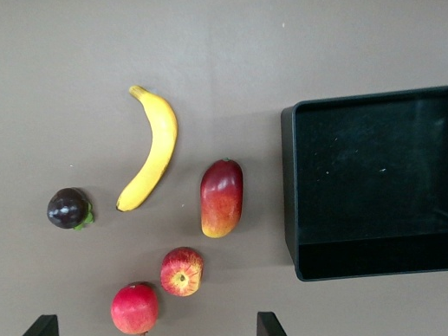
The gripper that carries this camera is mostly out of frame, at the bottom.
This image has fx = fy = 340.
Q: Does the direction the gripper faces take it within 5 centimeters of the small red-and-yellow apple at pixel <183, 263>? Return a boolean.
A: false
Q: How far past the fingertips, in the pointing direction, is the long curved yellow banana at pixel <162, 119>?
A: 13.0 inches
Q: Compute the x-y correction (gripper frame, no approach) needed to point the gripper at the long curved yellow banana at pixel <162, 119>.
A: 0.7 inches left; 5.6 inches up
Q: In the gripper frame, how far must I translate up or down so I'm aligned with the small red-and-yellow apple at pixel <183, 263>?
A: 2.9 inches down
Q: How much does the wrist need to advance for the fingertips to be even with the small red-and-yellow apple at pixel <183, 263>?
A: 13.3 inches
